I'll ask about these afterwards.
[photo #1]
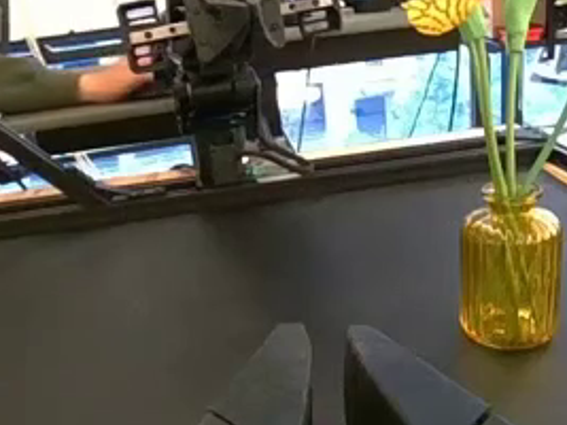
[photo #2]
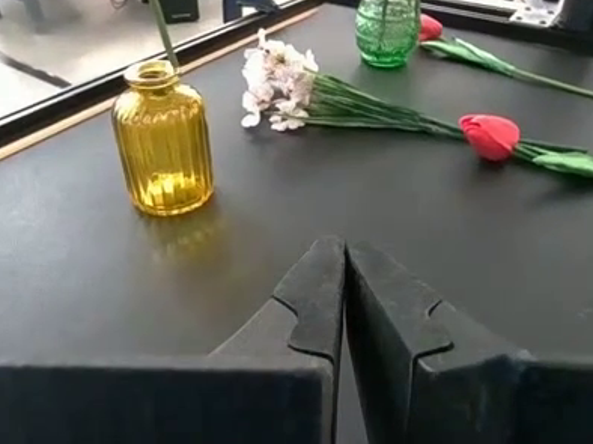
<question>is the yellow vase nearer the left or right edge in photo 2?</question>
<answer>left</answer>
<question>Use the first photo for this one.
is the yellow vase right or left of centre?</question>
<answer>right</answer>
